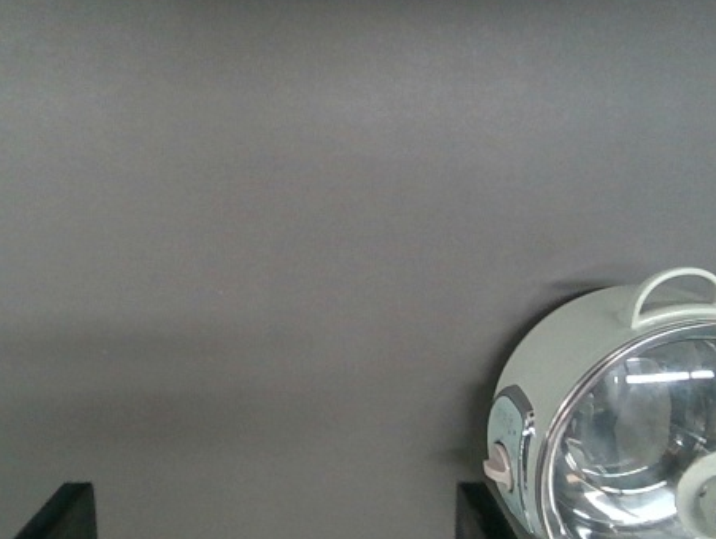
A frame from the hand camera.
Farther one, the point at (259,372) or the point at (573,391)?
Answer: the point at (259,372)
What depth would a depth sensor at the camera report for the point at (389,374) in centimeters? No need to be exact.
Answer: 58 centimetres
So how far away from us is the pot seen at (650,442) in this picture in centimeters? No need to be exact.
Answer: 57 centimetres
Report the depth value at the point at (91,293). Measure in centimeters. No need to be exact.
Answer: 54 centimetres
depth of the point at (172,143)
Measure in centimeters. No need to be exact.
Answer: 53 centimetres
From the camera, how far is the point at (364,358) in centimeters? No need to be exact.
Answer: 57 centimetres
